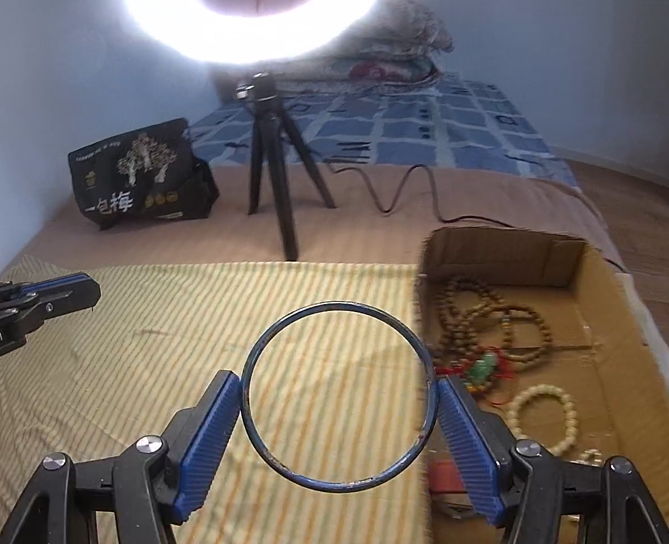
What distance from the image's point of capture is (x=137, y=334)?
30.8 cm

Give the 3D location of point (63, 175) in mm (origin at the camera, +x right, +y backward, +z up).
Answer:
(-584, -566, 213)

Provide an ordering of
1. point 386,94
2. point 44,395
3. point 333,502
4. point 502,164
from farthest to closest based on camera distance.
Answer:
point 386,94 > point 502,164 > point 44,395 > point 333,502

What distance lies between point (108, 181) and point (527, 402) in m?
0.570

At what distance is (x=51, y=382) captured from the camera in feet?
0.854

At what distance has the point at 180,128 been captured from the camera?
0.404 m

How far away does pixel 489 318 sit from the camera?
279mm

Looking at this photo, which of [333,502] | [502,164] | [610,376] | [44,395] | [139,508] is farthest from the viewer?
[502,164]

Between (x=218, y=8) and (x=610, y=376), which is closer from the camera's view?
(x=610, y=376)

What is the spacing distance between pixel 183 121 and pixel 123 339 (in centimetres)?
28.2

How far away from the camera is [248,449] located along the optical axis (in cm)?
21.9

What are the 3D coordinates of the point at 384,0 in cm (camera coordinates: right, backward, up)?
(15.0, -82.2, 82.7)

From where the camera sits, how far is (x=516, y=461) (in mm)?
62

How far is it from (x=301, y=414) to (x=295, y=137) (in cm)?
29.2

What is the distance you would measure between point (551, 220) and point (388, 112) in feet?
1.918

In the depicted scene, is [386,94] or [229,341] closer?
[229,341]

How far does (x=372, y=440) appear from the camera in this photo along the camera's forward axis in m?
0.219

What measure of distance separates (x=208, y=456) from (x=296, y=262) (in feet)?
0.965

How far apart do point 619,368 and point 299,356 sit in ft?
0.873

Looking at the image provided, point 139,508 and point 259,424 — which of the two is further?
point 259,424

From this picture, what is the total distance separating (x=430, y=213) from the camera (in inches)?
16.99

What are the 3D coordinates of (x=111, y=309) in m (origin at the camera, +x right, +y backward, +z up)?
(-0.253, -0.338, -0.041)

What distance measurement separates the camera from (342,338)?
29.1 cm
